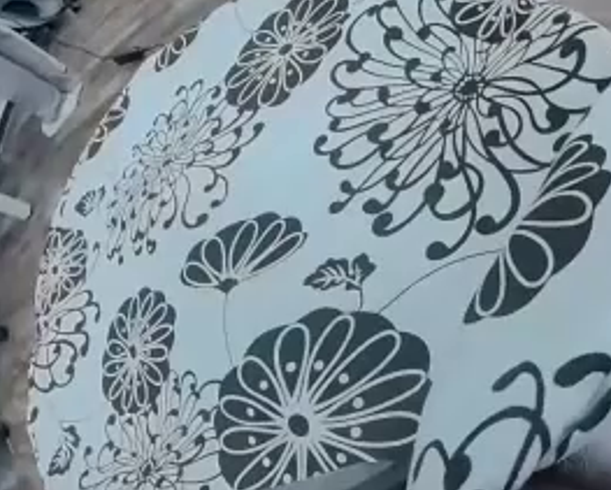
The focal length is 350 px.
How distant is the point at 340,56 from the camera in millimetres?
163

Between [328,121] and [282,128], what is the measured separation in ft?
0.079

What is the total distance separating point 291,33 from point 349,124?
0.105 meters

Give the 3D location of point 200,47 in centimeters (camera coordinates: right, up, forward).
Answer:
(-8.2, 14.3, 25.7)

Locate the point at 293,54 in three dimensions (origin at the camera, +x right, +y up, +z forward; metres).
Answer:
(-0.011, 0.107, 0.197)

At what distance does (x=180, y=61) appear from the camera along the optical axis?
26.5 centimetres

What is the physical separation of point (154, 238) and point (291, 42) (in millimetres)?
143

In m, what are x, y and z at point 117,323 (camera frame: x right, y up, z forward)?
(-0.125, -0.048, 0.230)

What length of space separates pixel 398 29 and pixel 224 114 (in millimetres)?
120

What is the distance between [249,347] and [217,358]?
0.025 metres

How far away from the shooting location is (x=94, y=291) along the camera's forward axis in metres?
0.252

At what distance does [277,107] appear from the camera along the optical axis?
17.4cm

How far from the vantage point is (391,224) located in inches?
5.12

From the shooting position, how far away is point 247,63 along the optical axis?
9.14 inches

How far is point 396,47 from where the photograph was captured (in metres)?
0.150

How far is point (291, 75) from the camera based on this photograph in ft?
0.585

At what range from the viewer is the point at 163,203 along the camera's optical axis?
234 millimetres
